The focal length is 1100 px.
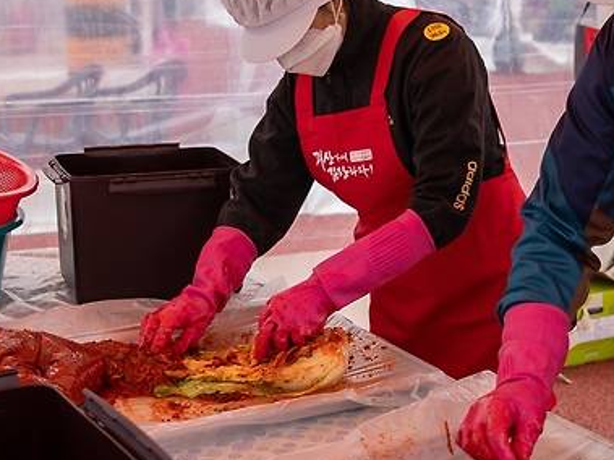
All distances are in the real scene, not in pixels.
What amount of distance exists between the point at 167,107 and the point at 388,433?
3.21 m

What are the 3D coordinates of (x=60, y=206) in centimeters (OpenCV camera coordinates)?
(-68, -6, 306)

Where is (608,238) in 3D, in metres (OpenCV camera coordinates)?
(0.65, 0.02, 2.35)

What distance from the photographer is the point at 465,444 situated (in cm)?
196

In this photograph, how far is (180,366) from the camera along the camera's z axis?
252cm

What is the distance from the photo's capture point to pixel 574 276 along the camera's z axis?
7.47ft

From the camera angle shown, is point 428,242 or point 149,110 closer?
point 428,242

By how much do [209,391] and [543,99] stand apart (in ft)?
12.7

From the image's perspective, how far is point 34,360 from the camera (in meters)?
2.43

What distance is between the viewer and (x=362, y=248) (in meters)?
2.65

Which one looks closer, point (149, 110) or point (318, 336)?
point (318, 336)

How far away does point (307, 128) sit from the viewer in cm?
298

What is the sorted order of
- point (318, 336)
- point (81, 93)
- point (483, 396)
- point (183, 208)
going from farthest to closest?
1. point (81, 93)
2. point (183, 208)
3. point (318, 336)
4. point (483, 396)

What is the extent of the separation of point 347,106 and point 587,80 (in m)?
0.76

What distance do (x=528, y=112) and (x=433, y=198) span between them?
3.28 m

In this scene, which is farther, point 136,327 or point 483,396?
point 136,327

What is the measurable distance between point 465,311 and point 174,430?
3.62ft

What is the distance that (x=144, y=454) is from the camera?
105cm

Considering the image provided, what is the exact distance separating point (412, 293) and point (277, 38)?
2.57 feet

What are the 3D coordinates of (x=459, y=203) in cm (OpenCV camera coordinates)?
(37, -7, 267)

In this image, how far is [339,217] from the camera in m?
5.36

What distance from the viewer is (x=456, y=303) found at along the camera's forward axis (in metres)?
2.99

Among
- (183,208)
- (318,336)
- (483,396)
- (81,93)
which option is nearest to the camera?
(483,396)
